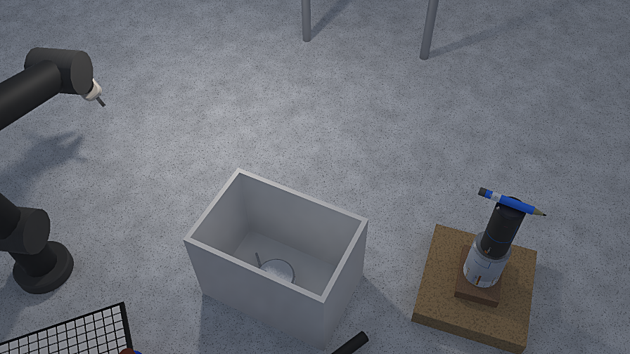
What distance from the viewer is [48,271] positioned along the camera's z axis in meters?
1.221

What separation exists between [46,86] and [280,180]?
585mm

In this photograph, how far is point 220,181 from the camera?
1427 mm

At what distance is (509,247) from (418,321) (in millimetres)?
255

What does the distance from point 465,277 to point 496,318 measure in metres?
0.100

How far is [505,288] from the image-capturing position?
1176 mm

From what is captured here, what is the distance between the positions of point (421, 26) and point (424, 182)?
0.667m

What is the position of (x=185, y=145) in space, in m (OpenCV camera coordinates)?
(-0.355, -0.087, 1.509)

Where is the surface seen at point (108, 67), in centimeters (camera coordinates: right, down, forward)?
(-64.4, -34.3, 172.1)

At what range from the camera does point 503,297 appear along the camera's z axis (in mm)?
1163

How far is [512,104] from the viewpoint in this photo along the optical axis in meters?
1.593

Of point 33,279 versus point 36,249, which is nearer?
point 36,249

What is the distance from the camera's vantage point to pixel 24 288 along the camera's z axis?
3.978 feet

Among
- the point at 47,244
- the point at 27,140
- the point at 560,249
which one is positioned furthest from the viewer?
the point at 27,140

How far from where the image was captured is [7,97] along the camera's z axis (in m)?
1.009

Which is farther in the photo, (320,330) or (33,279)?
(33,279)

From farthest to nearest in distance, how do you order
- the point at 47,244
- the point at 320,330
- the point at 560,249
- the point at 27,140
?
1. the point at 27,140
2. the point at 560,249
3. the point at 47,244
4. the point at 320,330

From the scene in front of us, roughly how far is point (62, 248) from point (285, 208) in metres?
0.532

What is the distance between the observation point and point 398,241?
1.306m

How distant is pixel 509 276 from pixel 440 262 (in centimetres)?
14.8

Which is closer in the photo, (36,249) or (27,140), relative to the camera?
(36,249)

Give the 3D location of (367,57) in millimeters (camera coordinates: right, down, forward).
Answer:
(165, -377, 1735)

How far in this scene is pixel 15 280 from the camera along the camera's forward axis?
1.218 m
